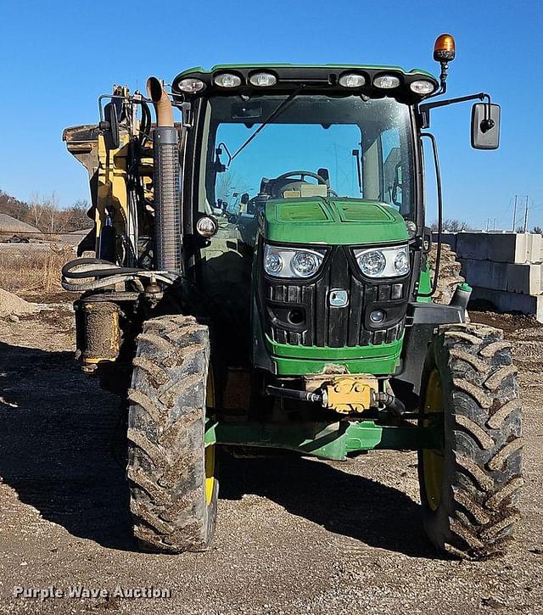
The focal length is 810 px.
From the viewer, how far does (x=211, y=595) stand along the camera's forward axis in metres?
3.94

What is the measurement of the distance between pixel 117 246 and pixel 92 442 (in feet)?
5.84

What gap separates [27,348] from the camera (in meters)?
12.3

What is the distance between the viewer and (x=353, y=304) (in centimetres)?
416

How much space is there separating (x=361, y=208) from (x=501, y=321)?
11.1m

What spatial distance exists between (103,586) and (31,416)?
4107 millimetres

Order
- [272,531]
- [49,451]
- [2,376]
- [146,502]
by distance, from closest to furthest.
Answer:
[146,502]
[272,531]
[49,451]
[2,376]

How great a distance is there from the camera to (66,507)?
205 inches

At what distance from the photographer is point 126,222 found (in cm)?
716

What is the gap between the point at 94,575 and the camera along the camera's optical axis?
4.14 meters

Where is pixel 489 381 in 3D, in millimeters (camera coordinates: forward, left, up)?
(4207, -1129, -383)

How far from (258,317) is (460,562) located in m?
1.70

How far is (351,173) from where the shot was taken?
18.0 ft

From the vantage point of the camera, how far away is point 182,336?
14.1ft

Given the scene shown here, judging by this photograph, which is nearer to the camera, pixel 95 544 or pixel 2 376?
pixel 95 544

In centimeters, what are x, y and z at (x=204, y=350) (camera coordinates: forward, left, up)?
(426, 35, -23)

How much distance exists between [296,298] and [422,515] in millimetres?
1603

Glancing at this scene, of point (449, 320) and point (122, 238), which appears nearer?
point (449, 320)

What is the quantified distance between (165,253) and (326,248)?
163 centimetres

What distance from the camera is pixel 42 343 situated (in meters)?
12.7

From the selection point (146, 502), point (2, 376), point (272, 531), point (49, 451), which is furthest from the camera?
point (2, 376)

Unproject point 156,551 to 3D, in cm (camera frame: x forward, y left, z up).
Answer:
(435, 62, -131)

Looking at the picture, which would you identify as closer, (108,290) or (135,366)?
(135,366)
